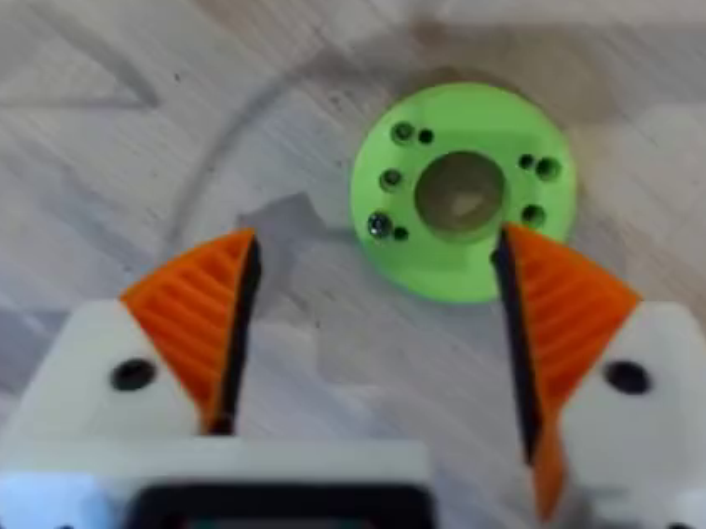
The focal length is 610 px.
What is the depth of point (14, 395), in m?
0.29
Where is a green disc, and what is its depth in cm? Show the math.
Pixel: (464, 163)
Edges: (372, 262), (544, 116)
Apparent size = √((544 − 372)² + (262 − 116)²) = 226 px
Physical size ≈ 8.8 cm
Distance = focal length × physical size / apparent size = 610 × 8.8 / 226 = 23.8 cm
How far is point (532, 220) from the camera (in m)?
0.24
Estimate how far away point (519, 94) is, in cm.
25.0
